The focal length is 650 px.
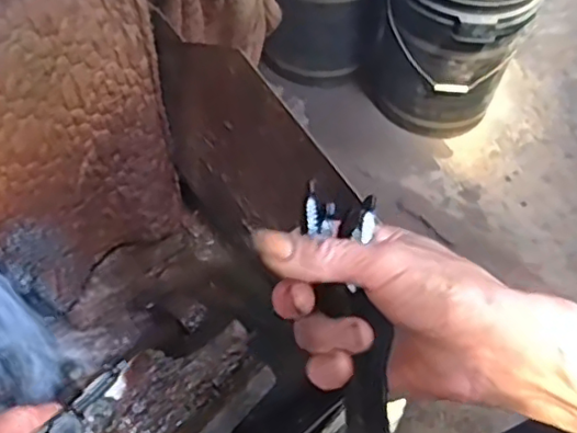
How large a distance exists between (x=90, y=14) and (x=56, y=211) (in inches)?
6.19

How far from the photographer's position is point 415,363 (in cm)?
31.2

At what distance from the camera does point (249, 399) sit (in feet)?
1.364

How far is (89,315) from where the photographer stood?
0.648 metres

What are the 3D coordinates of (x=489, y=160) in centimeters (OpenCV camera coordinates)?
(54.4, -14.1, 180.0)

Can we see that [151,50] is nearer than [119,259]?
Yes

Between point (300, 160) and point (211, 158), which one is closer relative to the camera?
point (300, 160)

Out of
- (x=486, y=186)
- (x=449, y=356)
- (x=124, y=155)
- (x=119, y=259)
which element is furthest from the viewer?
(x=486, y=186)

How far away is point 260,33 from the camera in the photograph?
72.4 cm

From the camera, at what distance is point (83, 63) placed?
497 mm

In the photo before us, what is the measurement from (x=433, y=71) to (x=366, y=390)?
1.417 m

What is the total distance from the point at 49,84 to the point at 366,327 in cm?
30.1

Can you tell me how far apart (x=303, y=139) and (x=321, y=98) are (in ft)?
4.866

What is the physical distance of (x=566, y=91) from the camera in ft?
6.655

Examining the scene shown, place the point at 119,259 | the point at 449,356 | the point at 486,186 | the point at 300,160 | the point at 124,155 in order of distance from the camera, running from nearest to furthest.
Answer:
the point at 449,356 → the point at 300,160 → the point at 124,155 → the point at 119,259 → the point at 486,186

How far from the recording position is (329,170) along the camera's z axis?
0.469 m

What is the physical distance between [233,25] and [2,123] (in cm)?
29.0

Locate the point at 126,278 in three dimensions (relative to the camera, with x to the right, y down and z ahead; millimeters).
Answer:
(-164, 66, 660)

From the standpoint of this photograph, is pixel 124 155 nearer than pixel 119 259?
Yes

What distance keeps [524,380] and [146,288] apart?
45.1 centimetres

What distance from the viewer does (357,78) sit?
1.867 metres

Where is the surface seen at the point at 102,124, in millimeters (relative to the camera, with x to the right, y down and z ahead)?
(-150, -71, 543)

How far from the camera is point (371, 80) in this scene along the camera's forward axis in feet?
6.053
